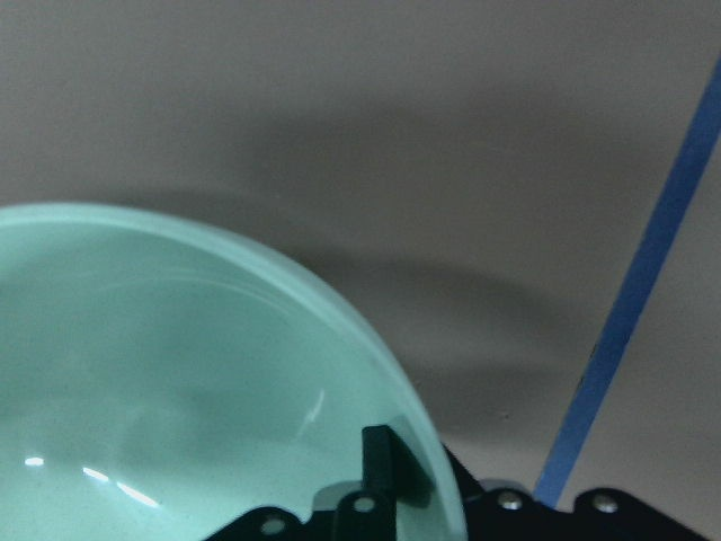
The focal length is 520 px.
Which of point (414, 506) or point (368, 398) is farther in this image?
point (368, 398)

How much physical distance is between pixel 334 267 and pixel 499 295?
0.175 ft

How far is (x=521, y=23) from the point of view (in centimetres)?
15.2

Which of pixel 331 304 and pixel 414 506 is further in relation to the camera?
pixel 331 304

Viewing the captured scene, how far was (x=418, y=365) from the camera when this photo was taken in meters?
0.171

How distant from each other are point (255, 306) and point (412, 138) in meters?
0.070

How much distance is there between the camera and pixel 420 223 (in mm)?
163

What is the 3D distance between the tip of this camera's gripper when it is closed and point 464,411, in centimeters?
2.7

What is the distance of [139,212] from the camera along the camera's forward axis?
0.152 metres

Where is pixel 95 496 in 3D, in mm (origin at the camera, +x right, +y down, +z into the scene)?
(-85, 71, 164)

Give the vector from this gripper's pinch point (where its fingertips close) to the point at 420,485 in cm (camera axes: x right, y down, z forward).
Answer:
(0.2, -0.4, -2.9)

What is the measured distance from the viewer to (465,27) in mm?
152

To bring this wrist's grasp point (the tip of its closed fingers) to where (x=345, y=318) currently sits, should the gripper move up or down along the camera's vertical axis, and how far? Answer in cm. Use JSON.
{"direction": "up", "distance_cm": 4.4}

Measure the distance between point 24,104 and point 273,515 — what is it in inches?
5.55

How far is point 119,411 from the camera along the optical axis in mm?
164

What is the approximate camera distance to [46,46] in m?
0.154

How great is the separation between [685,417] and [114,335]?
0.605 ft

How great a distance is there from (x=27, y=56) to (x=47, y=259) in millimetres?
63

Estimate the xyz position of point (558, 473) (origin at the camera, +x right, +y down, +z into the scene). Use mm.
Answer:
(66, 68, 176)

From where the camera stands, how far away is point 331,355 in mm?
157

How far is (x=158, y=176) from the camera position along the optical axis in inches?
6.36

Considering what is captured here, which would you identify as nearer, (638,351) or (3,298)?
(3,298)

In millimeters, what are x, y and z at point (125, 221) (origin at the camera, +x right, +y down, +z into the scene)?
(-67, -14, 147)

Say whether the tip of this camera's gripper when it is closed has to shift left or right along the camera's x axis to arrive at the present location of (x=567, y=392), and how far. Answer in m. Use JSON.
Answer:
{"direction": "right", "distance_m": 0.054}

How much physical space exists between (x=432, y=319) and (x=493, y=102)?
6.9 centimetres
